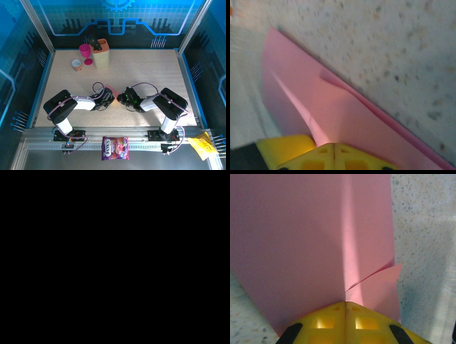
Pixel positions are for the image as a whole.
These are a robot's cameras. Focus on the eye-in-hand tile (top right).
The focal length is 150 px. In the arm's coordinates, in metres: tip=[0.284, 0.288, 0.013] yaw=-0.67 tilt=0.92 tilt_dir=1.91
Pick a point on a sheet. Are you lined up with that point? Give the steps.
Sheet: at (355, 116)
Going straight down, the gripper lands at: (341, 149)
Offset right in the picture ≈ 0.013 m
Offset up in the picture ≈ 0.023 m
Picture right, in the arm's axes = (cos(yaw), sin(yaw)) = (cos(-0.67), sin(-0.67)) = (0.784, -0.621)
Picture up, in the arm's axes = (-sin(yaw), cos(yaw)) = (0.621, 0.784)
Move = offset right * picture right + offset up * picture up = 0.013 * (0.784, -0.621) + 0.023 * (0.621, 0.784) = (0.024, 0.010) m
Target = tip + move = (0.284, 0.288) + (0.024, 0.010) = (0.308, 0.298) m
Length of the move = sqrt(0.024^2 + 0.010^2) = 0.026 m
Lined up (within 0.02 m)? 0.026 >= 0.02, so no
